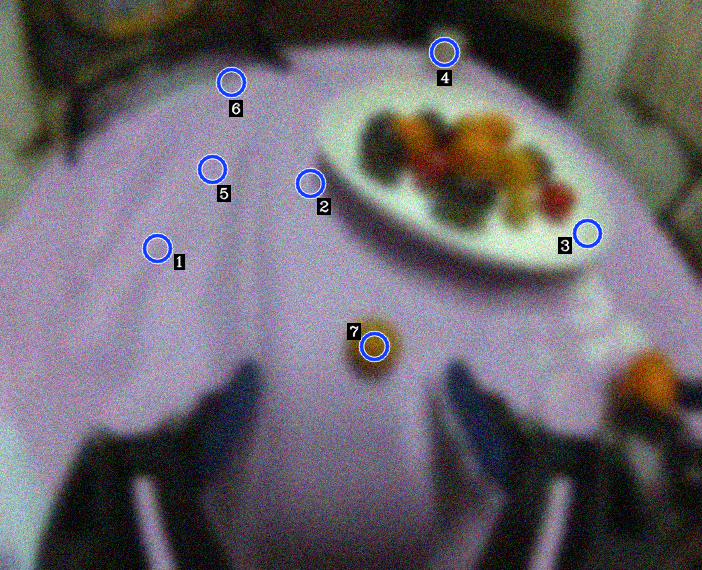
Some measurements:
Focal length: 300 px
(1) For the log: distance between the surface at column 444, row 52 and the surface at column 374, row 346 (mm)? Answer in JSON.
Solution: {"value_mm": 499}
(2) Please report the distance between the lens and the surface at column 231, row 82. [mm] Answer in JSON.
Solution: {"value_mm": 361}
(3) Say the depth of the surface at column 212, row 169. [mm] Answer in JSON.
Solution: {"value_mm": 215}
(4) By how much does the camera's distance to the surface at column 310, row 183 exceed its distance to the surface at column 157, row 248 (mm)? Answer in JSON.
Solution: {"value_mm": 43}
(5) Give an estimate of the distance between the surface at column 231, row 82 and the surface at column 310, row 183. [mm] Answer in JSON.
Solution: {"value_mm": 325}
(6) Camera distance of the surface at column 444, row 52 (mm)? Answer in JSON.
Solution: {"value_mm": 367}
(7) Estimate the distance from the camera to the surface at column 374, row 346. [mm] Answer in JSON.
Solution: {"value_mm": 127}
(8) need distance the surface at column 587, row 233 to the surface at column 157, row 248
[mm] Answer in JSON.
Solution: {"value_mm": 314}
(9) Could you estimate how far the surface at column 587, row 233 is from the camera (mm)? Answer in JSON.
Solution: {"value_mm": 177}
